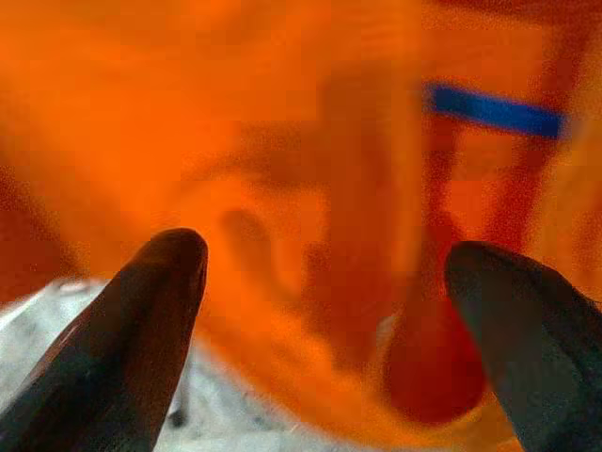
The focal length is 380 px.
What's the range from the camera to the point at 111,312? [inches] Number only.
2.5
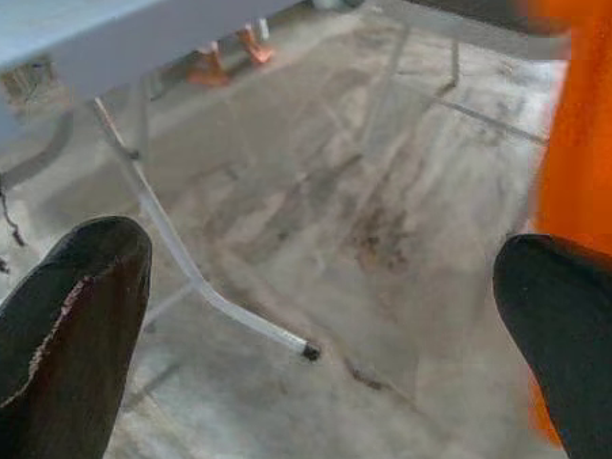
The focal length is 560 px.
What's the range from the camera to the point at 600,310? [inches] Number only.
2.9
